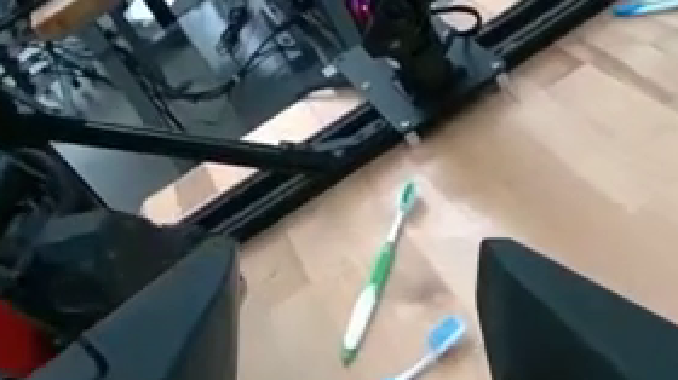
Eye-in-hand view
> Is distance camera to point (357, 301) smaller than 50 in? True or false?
True.
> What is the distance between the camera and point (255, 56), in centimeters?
Roughly 272.9 cm.
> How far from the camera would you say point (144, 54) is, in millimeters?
Point (144, 54) sits about 3226 mm away.
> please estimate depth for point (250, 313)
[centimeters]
Somewhere near 71.2 cm.
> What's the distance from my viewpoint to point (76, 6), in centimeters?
Its depth is about 181.1 cm.
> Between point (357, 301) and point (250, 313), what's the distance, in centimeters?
They're about 10.9 cm apart.
